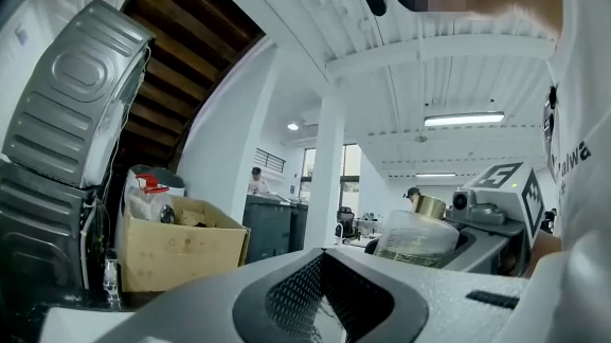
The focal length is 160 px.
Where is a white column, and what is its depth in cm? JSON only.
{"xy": [321, 222], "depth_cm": 153.0}
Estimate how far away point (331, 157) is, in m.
1.671
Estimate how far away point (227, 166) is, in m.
1.041
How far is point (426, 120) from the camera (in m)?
1.980
